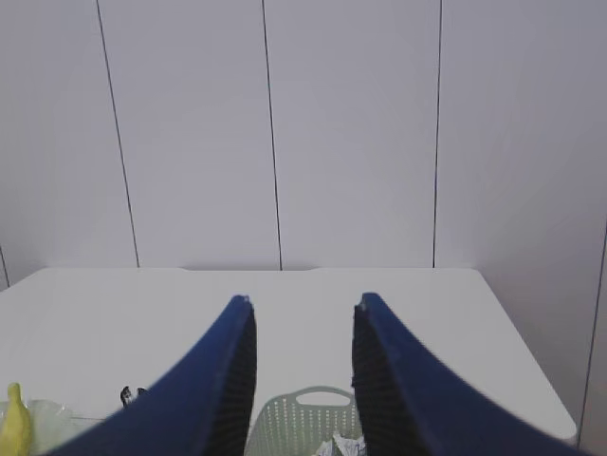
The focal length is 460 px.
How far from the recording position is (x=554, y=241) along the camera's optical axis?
3.781 feet

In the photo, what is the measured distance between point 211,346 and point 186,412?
0.021 metres

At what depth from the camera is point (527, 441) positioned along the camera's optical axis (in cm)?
6.1

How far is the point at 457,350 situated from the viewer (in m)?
0.849

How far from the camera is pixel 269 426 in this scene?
57.4 cm

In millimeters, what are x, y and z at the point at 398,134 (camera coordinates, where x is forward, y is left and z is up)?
(1118, -223, 181)

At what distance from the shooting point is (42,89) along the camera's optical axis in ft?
3.942

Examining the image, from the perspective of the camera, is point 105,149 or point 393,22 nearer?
point 393,22

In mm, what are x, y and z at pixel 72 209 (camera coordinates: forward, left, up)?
(1294, 644, 1)

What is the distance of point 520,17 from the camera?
3.343 feet

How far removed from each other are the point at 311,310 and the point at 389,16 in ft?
2.213

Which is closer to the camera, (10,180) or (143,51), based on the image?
(143,51)

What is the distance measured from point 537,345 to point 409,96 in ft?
2.421

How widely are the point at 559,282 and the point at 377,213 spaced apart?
48.6cm

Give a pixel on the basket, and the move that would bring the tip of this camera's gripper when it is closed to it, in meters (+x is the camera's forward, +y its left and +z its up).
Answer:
(303, 418), offset (0.478, 0.001, -0.241)

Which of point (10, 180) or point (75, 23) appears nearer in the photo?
point (75, 23)

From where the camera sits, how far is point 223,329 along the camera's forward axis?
97mm

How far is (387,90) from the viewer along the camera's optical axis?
3.581ft

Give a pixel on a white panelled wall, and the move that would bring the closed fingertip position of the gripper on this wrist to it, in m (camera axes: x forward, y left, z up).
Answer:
[352,134], offset (1.010, -0.114, 0.209)
